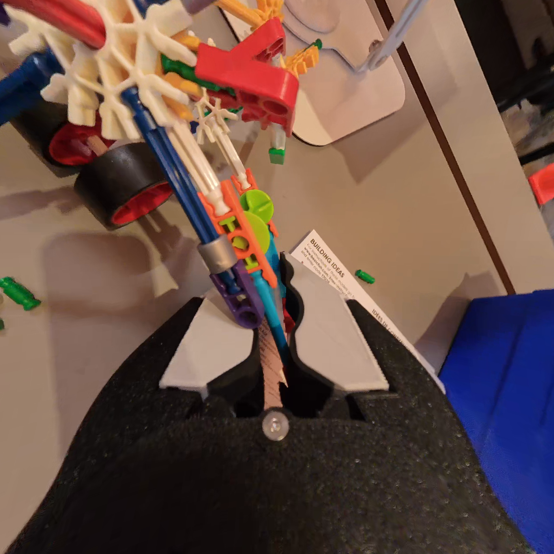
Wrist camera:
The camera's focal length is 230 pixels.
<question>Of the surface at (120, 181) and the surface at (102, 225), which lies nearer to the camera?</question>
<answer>The surface at (120, 181)</answer>
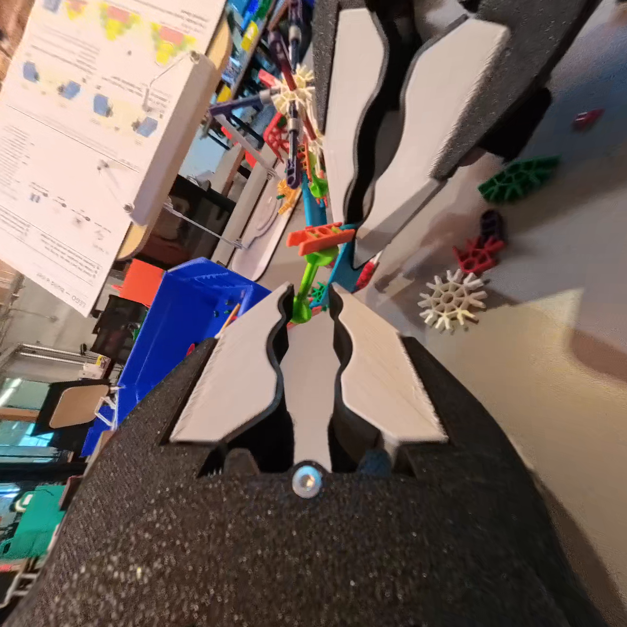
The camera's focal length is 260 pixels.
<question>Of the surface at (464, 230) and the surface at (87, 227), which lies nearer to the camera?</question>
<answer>The surface at (464, 230)</answer>
